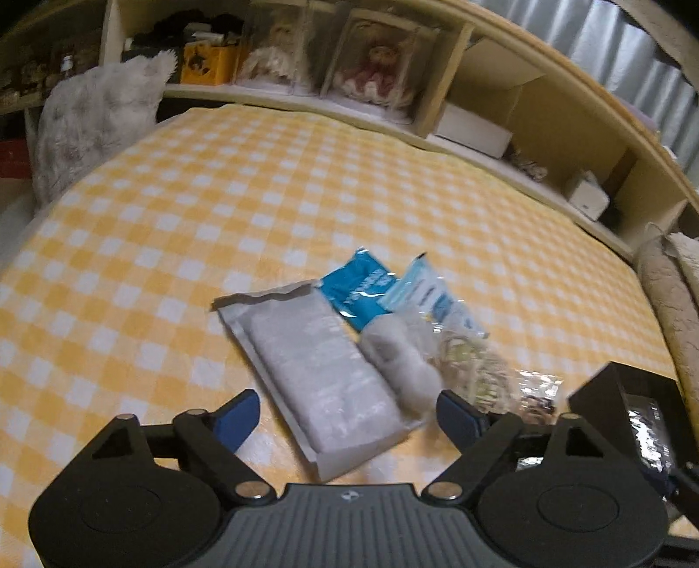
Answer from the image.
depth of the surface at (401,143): 513 millimeters
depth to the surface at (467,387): 207 millimeters
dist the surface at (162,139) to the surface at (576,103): 918 millimeters
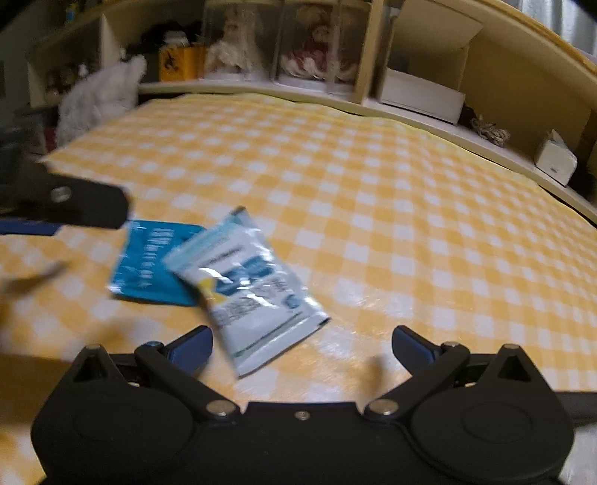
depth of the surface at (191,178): 257 millimeters
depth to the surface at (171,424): 46 millimeters
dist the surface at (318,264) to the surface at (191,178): 160 millimeters
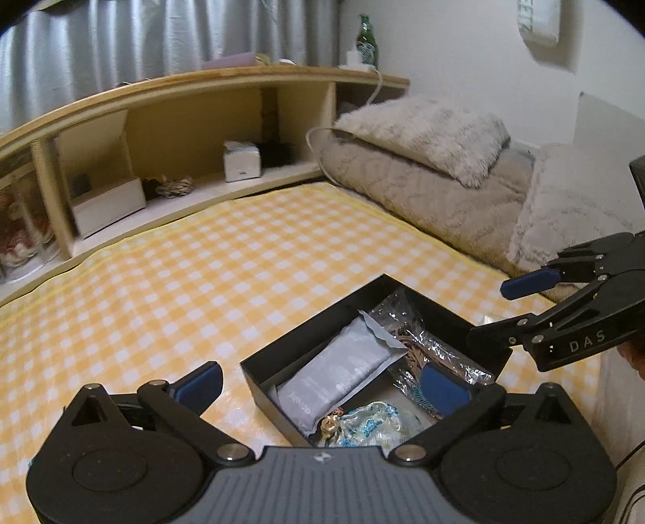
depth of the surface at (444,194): 548 millimeters
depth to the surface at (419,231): 579 millimeters
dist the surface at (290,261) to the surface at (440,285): 241 millimeters
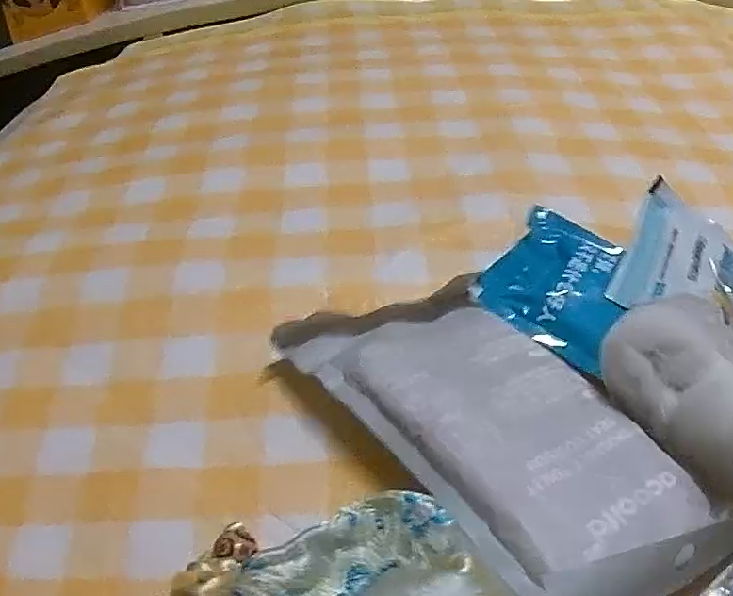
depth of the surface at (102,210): 331 millimeters
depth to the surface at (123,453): 218 millimeters
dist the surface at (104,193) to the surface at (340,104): 144 millimeters
